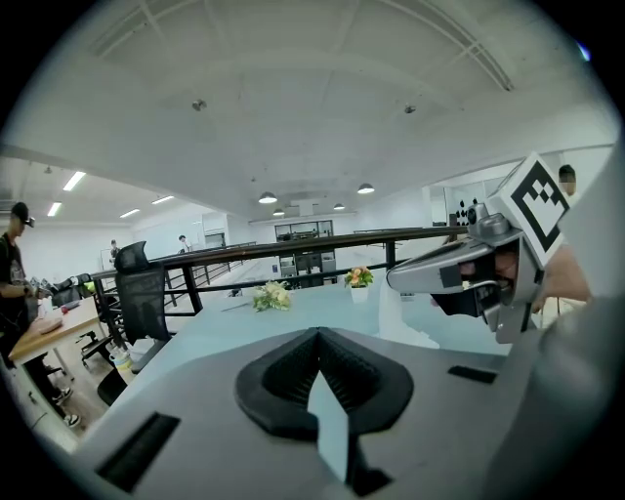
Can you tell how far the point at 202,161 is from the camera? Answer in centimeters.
239 cm
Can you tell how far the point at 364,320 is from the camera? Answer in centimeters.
43 cm
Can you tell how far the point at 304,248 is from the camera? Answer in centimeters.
86 cm
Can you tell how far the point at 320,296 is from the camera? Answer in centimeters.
66 cm
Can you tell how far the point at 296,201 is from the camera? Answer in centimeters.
603 cm
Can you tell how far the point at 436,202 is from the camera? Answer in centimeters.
395 cm
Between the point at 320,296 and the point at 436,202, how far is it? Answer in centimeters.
545 cm
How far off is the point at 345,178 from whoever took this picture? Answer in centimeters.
494 cm
